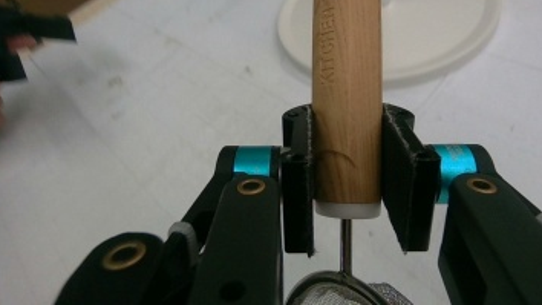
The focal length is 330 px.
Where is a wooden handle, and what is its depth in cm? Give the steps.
Location: (348, 91)
Edges: (313, 72), (380, 72)
Size in pixels = 380 - 313 = 67 px
True size ≈ 2.0 cm
Distance from the camera = focal length * true size / size in pixels = 330 * 2.0 / 67 = 9.9 cm
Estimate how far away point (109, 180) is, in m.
0.27
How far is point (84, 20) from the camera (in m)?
0.47
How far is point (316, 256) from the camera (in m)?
0.20
